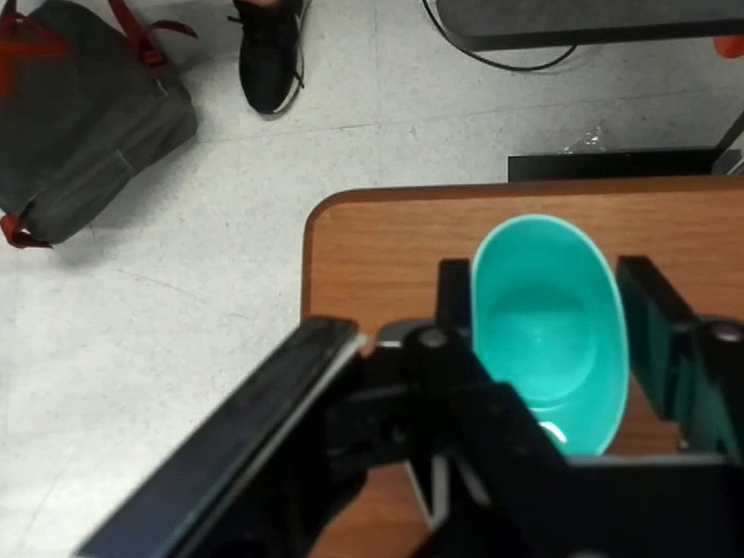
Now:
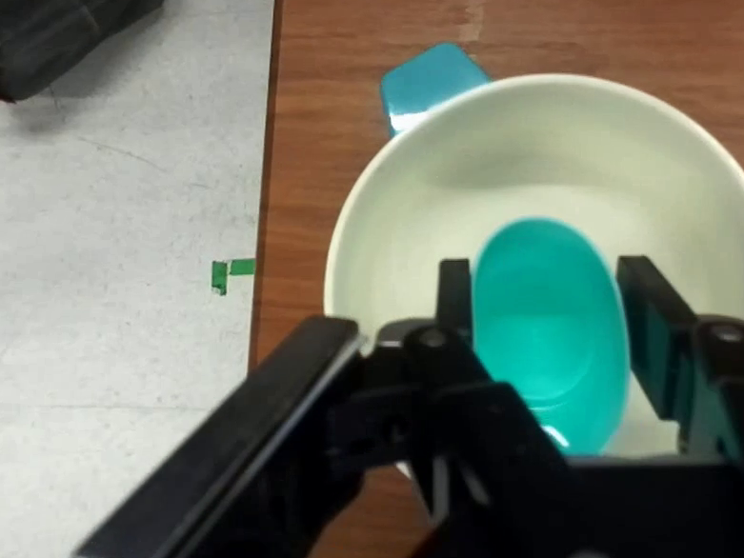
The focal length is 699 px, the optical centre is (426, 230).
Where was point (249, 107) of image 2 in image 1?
[285, 232]
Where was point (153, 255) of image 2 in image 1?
[194, 390]
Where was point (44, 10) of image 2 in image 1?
[78, 157]
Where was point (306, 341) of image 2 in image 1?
on the gripper
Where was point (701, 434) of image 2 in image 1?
on the gripper
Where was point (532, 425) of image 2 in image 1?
on the gripper
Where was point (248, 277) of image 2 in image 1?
hidden
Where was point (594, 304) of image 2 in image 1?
moved
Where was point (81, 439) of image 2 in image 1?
out of view
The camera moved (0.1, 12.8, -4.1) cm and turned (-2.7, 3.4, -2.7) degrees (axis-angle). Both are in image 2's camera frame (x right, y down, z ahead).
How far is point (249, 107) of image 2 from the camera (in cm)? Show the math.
Match in image 1: (285, 232)
Lens distortion: small
Corrected for the turn = (285, 232) rotated by (2.7, -3.4, 2.7) degrees = (242, 191)
Disparity in y = 191 − 107 = 84 px
Pixels from centre = 191 − 230 = -39 px
Depth = (focal length × move down − pixels from centre × move ahead) ÷ disparity = (699 × 12.8 − (-39) × (-4.1)) ÷ 84 = (8947.2 − 159.9) ÷ 84 = 8787.3 ÷ 84 = 104.6 cm
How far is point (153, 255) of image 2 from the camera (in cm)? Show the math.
Match in image 1: (194, 390)
Lens distortion: small
Corrected for the turn = (194, 390) rotated by (2.7, -3.4, 2.7) degrees = (143, 347)
Disparity in y = 347 − 255 = 92 px
Pixels from centre = 347 − 230 = 117 px
Depth = (focal length × move down − pixels from centre × move ahead) ÷ disparity = (699 × 12.8 − 117 × (-4.1)) ÷ 92 = (8947.2 − (-479.7)) ÷ 92 = 9426.9 ÷ 92 = 102.5 cm
